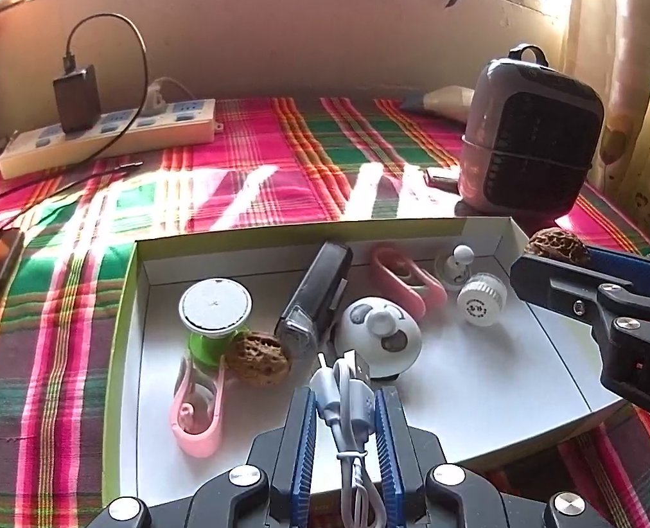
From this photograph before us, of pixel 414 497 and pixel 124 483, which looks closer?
pixel 414 497

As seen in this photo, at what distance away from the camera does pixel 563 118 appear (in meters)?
0.247

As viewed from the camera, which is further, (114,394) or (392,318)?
(392,318)

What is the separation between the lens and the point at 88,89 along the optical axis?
33.0 cm

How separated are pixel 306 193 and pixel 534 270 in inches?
8.10

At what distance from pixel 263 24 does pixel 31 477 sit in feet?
1.745

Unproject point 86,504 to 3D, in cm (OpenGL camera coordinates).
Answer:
(-10.5, -10.0, -12.4)

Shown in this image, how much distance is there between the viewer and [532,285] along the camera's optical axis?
0.137 metres

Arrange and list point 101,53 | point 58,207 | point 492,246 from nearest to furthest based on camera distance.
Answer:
1. point 492,246
2. point 58,207
3. point 101,53

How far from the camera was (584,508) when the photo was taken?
5.5 cm

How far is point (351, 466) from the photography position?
94mm

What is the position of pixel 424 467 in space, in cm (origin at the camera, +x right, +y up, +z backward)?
(2.2, -4.5, -7.8)

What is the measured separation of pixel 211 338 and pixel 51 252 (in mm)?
164

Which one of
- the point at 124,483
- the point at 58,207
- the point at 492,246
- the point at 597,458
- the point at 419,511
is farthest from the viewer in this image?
the point at 58,207

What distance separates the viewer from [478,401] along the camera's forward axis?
0.588ft

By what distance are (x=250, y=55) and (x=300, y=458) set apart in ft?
1.711

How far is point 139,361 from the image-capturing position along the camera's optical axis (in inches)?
6.98

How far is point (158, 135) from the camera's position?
0.353 meters

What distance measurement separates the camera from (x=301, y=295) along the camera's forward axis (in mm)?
188

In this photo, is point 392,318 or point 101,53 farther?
point 101,53

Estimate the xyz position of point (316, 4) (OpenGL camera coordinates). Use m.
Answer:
(-0.015, 0.350, -0.450)

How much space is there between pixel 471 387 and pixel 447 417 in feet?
0.077

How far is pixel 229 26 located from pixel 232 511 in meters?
0.538
